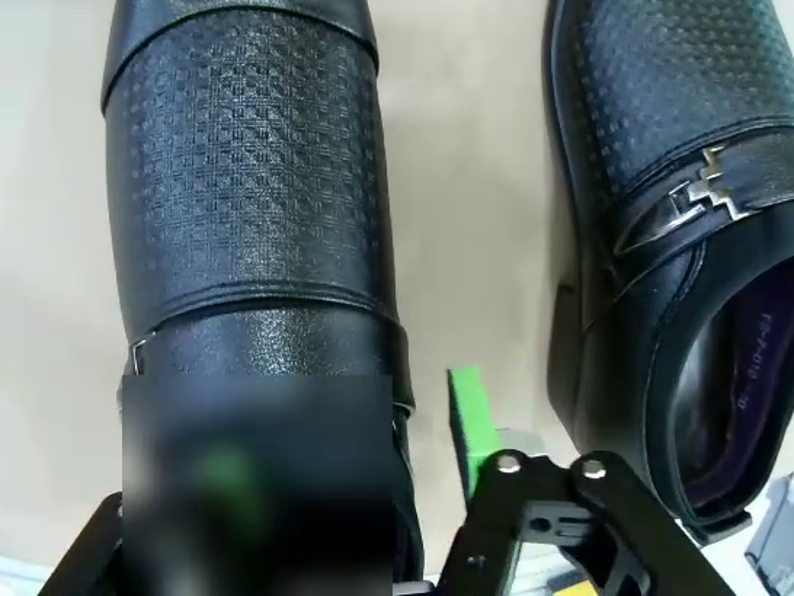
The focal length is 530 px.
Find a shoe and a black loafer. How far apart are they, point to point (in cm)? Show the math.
Shoe: pixel (247, 178), depth ≈ 11.5 cm
Black loafer: pixel (684, 124), depth ≈ 13.2 cm
Gap in the image plane ≈ 12.3 cm
Depth gap = 13.2 − 11.5 = 1.7 cm
Straight-line distance = √(gap in the image plane² + depth gap²) = √(12.3² + 1.7²) = 12.4 cm
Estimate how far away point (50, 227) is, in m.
0.174
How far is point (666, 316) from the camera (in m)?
0.133
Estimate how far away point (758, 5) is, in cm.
13.1
